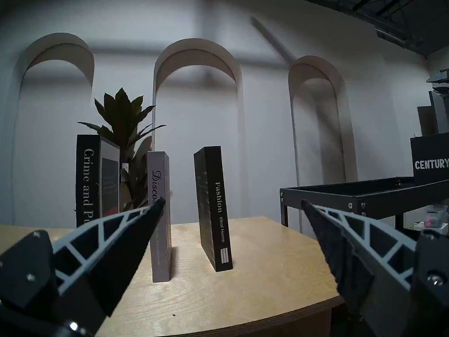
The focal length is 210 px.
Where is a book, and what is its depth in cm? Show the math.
Pixel: (157, 158)
Edges: (157, 151), (161, 281)
Size in pixels = √((161 - 157)² + (281 - 151)²) = 130 px
Actual size ≈ 23.8 cm
Depth = focal length · actual size / size in pixels = 210 · 23.8 / 130 = 38.4 cm
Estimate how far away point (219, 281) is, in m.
0.356
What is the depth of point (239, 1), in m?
2.047
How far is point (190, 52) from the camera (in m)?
2.016
